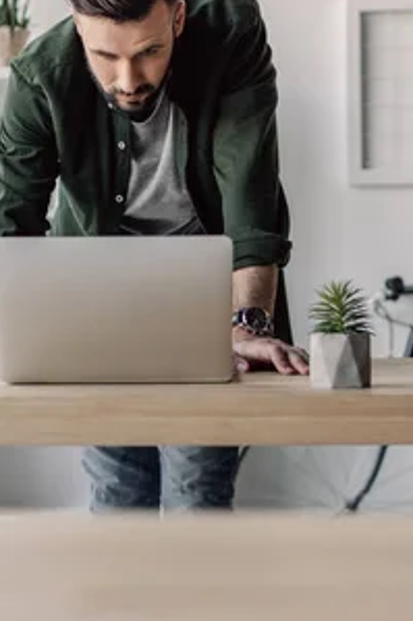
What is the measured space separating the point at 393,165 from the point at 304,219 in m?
0.34

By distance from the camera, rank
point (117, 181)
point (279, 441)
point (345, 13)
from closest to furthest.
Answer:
point (279, 441)
point (117, 181)
point (345, 13)

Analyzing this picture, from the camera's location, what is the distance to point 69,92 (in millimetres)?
2793

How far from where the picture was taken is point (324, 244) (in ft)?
15.6

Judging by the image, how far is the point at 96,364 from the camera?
2.13m

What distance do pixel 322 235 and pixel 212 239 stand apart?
272cm

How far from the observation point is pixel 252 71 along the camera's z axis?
2911 mm

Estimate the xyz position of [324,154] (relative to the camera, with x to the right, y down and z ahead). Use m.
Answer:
(0.39, -0.51, 4.76)

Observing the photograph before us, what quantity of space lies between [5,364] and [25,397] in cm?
22

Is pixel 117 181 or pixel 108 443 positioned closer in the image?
pixel 108 443

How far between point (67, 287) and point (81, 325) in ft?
0.20

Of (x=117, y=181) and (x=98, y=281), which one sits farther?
(x=117, y=181)

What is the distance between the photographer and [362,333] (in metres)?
2.10

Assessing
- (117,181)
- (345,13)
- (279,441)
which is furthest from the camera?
(345,13)

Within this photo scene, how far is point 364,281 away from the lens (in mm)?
4783

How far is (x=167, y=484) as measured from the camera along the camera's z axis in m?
2.80

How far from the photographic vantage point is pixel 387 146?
475cm

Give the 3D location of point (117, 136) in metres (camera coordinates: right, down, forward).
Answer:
(-0.18, -0.34, 2.82)

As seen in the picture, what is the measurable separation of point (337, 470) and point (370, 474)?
0.44 ft

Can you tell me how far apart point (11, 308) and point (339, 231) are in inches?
109

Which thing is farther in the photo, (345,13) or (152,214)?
(345,13)

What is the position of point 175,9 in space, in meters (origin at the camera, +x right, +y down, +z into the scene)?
(-0.06, -0.58, 2.75)

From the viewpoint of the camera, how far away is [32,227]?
286 centimetres
